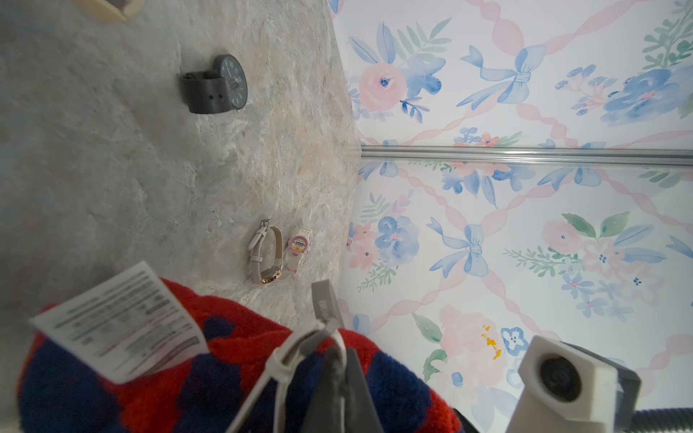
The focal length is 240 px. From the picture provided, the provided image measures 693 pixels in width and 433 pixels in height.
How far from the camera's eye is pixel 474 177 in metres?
0.737

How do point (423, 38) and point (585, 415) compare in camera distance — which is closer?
point (585, 415)

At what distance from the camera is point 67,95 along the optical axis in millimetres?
121

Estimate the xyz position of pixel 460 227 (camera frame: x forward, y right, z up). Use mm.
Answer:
(708, 346, -17)

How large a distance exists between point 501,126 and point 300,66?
566mm

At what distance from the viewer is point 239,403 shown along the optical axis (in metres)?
0.094

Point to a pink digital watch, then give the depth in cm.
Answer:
(299, 246), 35.2 cm

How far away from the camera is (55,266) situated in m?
0.122

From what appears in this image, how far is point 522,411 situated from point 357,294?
581mm

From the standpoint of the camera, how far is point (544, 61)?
0.480 metres

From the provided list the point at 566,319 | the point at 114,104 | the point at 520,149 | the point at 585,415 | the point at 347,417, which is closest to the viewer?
the point at 347,417

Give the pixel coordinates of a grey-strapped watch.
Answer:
[267,255]

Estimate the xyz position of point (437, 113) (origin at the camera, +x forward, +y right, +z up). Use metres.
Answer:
(0.636, 0.252, 0.265)

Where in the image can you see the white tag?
[120,322]

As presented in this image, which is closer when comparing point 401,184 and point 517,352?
point 517,352

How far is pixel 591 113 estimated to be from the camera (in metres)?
0.566

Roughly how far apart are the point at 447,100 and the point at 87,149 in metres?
0.661

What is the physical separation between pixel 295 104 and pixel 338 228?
1.062ft

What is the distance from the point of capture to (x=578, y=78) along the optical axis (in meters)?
0.499

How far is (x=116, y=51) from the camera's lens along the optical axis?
0.139m
